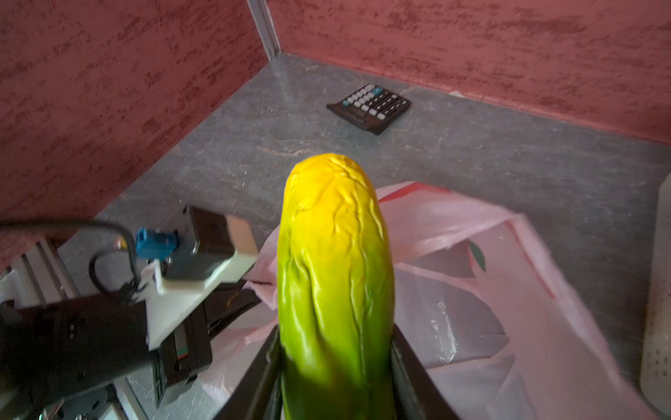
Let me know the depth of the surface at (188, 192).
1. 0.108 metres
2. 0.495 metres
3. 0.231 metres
2
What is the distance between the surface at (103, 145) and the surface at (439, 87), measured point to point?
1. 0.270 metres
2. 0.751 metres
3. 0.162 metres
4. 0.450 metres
2
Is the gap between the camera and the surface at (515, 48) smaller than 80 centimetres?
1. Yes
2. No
1
